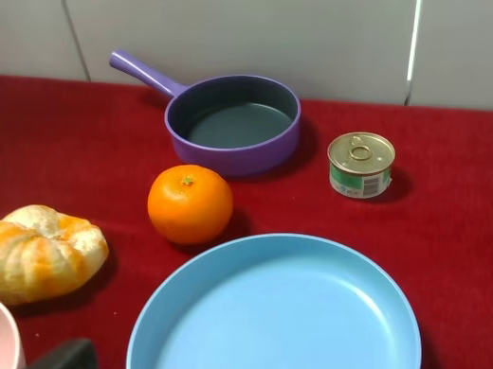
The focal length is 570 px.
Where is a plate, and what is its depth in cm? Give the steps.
Pixel: (285, 351)
Opposite edges: (129, 343), (421, 343)
Apparent size = 421 - 129 = 292 px
Physical size ~ 19.3 cm
Distance = focal length * physical size / apparent size = 570 * 19.3 / 292 = 37.7 cm
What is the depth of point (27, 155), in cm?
60.4
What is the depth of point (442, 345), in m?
0.41
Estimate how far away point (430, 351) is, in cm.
41.1
